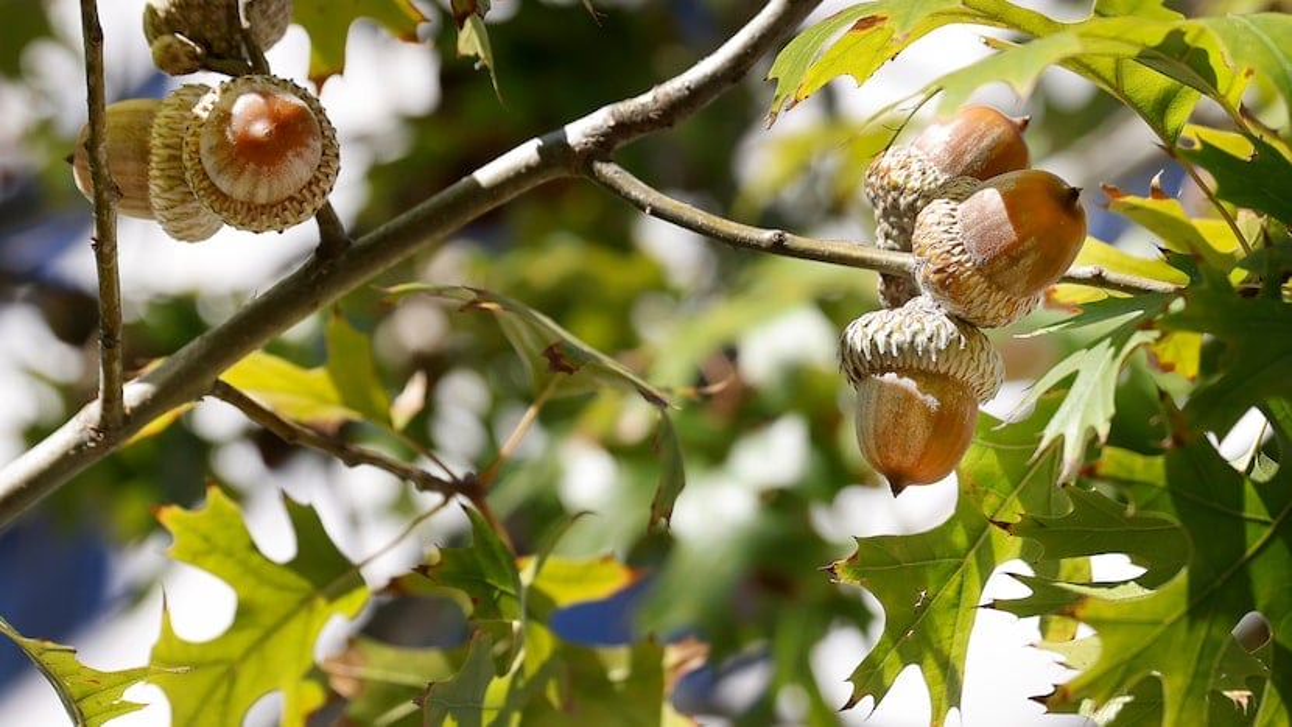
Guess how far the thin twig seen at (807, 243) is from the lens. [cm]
Roughly 26.1 cm.
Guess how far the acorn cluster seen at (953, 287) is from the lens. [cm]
Roughly 26.9 cm.
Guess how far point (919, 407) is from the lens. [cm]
Roughly 27.4 cm.
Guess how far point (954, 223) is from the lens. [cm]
Roughly 27.2 cm.
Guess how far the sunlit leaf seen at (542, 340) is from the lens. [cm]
Roughly 32.1 cm.
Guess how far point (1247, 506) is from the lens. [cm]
Roughly 25.1 cm.
